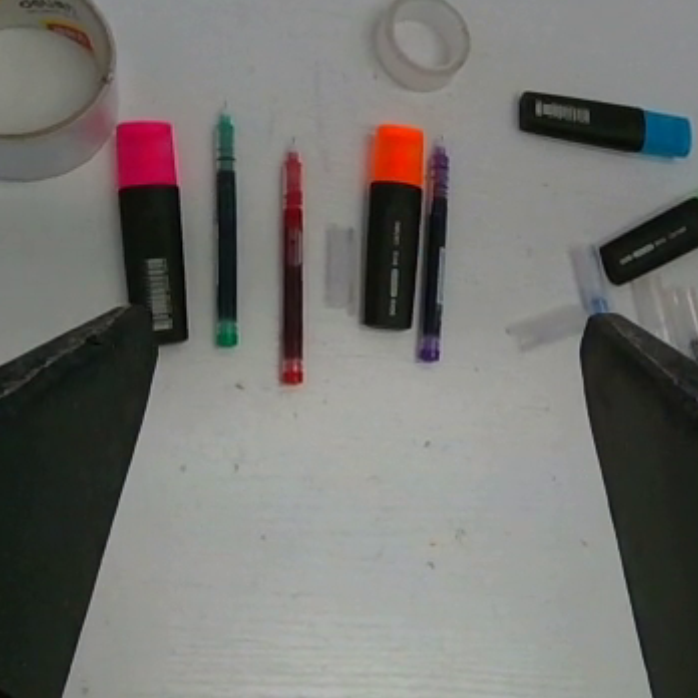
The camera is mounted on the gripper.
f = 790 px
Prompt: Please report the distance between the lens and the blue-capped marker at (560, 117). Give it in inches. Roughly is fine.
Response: 17 in

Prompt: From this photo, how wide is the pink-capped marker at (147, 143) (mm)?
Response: 26 mm

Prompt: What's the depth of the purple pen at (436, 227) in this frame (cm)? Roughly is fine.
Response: 41 cm

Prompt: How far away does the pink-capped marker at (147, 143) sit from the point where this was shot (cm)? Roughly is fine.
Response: 37 cm

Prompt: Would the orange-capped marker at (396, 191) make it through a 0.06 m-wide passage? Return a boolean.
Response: True

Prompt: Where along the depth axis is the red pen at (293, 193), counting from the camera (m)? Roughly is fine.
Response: 0.39 m

